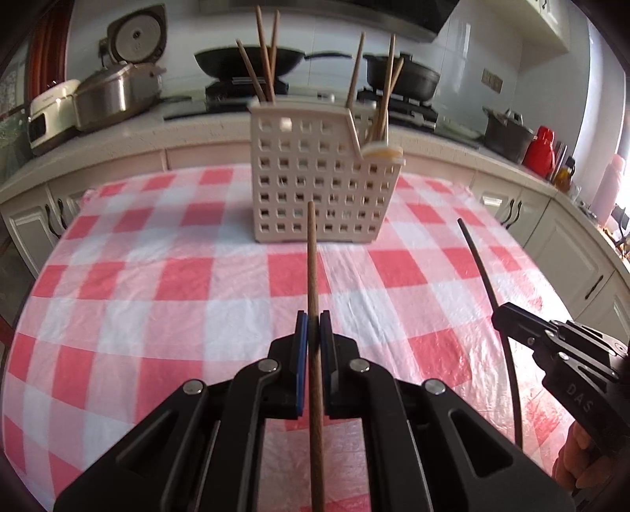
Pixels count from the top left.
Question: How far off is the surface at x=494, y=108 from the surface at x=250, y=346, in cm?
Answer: roughly 160 centimetres

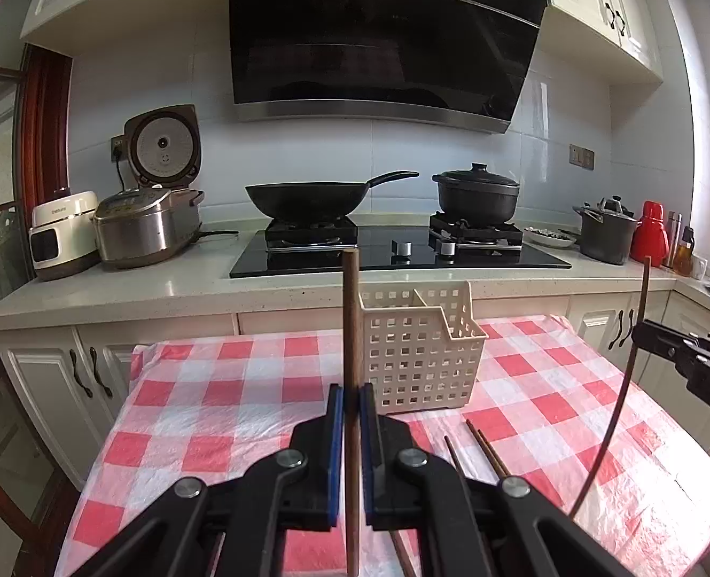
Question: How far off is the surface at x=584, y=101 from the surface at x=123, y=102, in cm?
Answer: roughly 188 centimetres

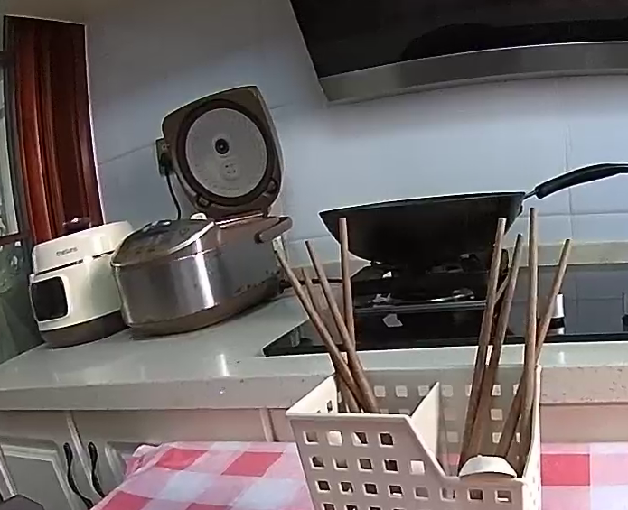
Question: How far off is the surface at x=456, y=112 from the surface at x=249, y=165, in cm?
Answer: roughly 43 centimetres

